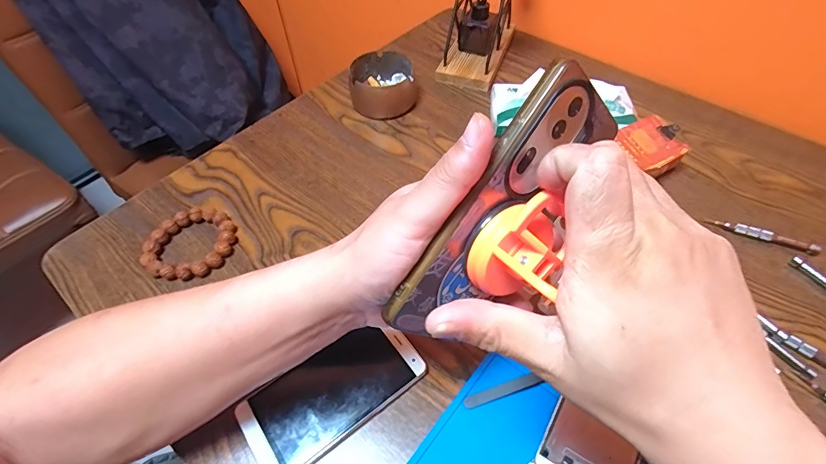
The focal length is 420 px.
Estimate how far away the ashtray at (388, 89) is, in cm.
56.6
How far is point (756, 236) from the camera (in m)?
0.421
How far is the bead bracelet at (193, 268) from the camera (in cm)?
42.2
